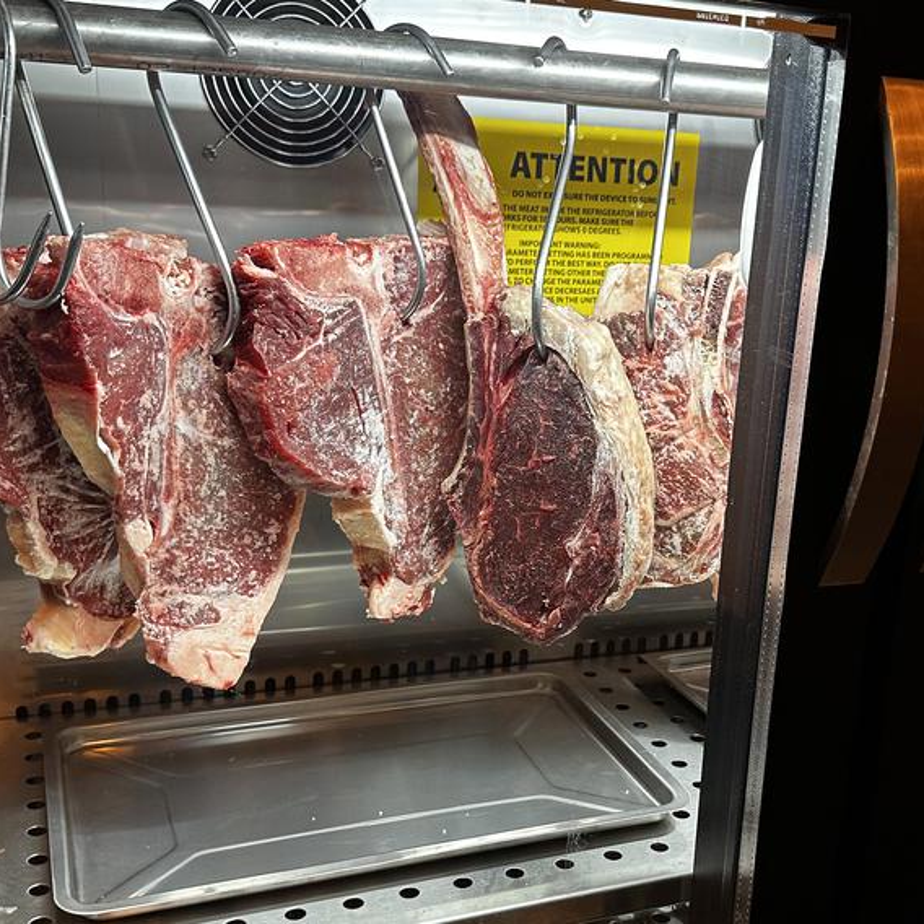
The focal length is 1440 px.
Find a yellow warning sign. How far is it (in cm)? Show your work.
Pixel: (588, 200)
Edge pixels: (418, 187), (692, 207)
Apparent size = √((692 - 418)² + (207 - 187)²) = 275 px
True size ≈ 16.3 cm
Depth = focal length · true size / apparent size = 1440 · 16.3 / 275 = 85.4 cm
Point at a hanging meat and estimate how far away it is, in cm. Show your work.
Pixel: (536, 422)
Edge pixels: (453, 100), (575, 627)
Apparent size = √((575 - 453)² + (627 - 100)²) = 541 px
True size ≈ 31.5 cm
Depth = focal length · true size / apparent size = 1440 · 31.5 / 541 = 83.8 cm
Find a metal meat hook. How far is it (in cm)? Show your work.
Pixel: (550, 215)
Edge pixels: (540, 358), (563, 43)
Apparent size = √((563 - 540)² + (358 - 43)²) = 316 px
True size ≈ 18.1 cm
Depth = focal length · true size / apparent size = 1440 · 18.1 / 316 = 82.5 cm
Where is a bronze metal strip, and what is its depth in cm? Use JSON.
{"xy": [902, 326], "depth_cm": 67.2}
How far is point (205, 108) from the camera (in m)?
0.838
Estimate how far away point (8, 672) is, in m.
0.895
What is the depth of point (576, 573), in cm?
84.7
